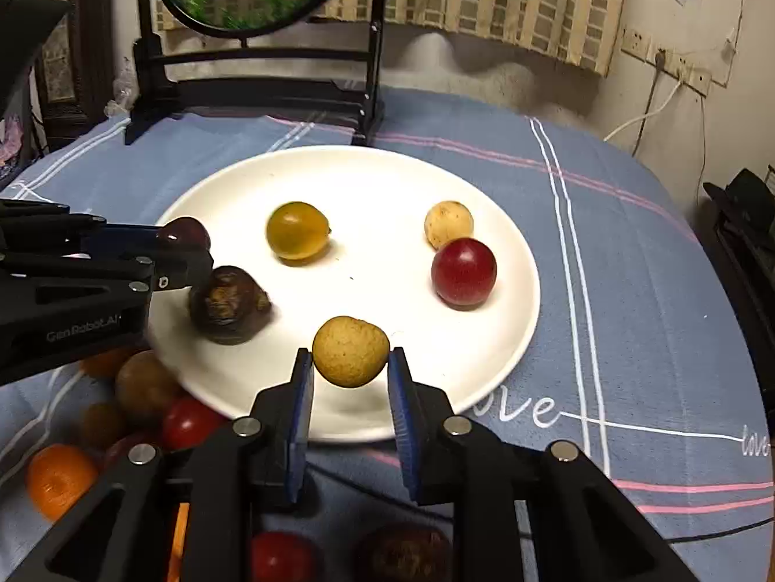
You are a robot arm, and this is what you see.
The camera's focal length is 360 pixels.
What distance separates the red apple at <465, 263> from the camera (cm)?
20.1cm.

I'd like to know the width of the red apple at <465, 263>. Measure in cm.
4.0cm.

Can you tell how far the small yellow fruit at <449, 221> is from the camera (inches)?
9.3in.

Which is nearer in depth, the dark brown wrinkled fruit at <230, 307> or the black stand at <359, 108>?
The dark brown wrinkled fruit.

